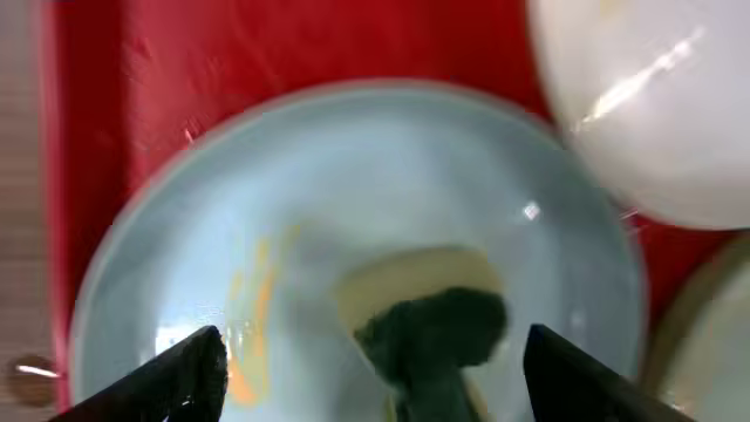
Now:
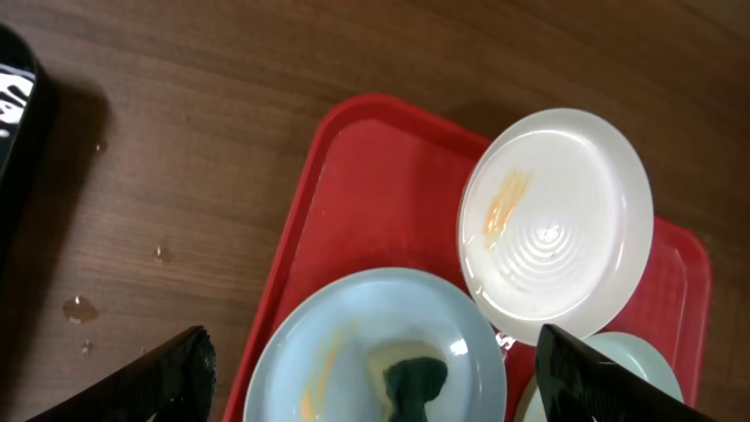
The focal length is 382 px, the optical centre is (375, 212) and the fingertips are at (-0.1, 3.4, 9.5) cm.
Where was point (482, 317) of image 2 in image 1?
[589, 184]
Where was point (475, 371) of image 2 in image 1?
[571, 288]
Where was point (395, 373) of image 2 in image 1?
[380, 337]
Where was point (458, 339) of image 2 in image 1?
[536, 234]
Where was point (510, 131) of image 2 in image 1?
out of view
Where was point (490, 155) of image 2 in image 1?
out of view
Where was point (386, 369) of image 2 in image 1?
[361, 328]
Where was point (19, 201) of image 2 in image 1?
out of view
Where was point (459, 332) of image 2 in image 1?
[540, 219]
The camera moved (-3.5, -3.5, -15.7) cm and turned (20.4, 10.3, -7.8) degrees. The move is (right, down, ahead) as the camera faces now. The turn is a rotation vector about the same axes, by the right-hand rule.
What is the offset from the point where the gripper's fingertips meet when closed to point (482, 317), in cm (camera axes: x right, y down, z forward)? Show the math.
Match in image 1: (589, 184)
Lens distortion: small
With the camera's turn undone = (589, 184) rotated by (-20.4, -10.3, 7.8) degrees = (506, 344)
Disparity in y = 344 - 317 = 27 px
Pixels from centre = 344 - 212 = 132 px
Depth = (focal length · move down - pixels from centre · move ahead) / disparity = (382 · (-3.5) - 132 · (-15.7)) / 27 = (-1337 - (-2072.4)) / 27 = 735.4 / 27 = 27.2 cm
Right of the camera = (x - centre x) · depth / focal length = (482 - 375) · 27.2 / 382 = 7.6 cm
Down from the camera = (y - centre y) · depth / focal length = (317 - 212) · 27.2 / 382 = 7.5 cm
From the fingertips = (right, down, depth) - fingertips = (7.6, 7.5, 27.2) - (-0.1, 3.4, 9.5) = (7.7, 4.1, 17.7) cm
Between the fingers? no
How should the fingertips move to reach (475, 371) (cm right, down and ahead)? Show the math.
Match in image 1: (571, 288)
Lens distortion: small
With the camera's turn undone = (571, 288) rotated by (-20.4, -10.3, 7.8) degrees = (491, 460)
Disparity in y = 460 - 371 = 89 px
Pixels from centre = 460 - 212 = 248 px
Depth = (focal length · move down - pixels from centre · move ahead) / disparity = (382 · (-3.5) - 248 · (-15.7)) / 89 = (-1337 - (-3893.6)) / 89 = 2556.6 / 89 = 28.7 cm
Right of the camera = (x - centre x) · depth / focal length = (475 - 375) · 28.7 / 382 = 7.5 cm
Down from the camera = (y - centre y) · depth / focal length = (371 - 212) · 28.7 / 382 = 11.9 cm
From the fingertips = (right, down, depth) - fingertips = (7.5, 11.9, 28.7) - (-0.1, 3.4, 9.5) = (7.6, 8.5, 19.2) cm
Between the fingers? no
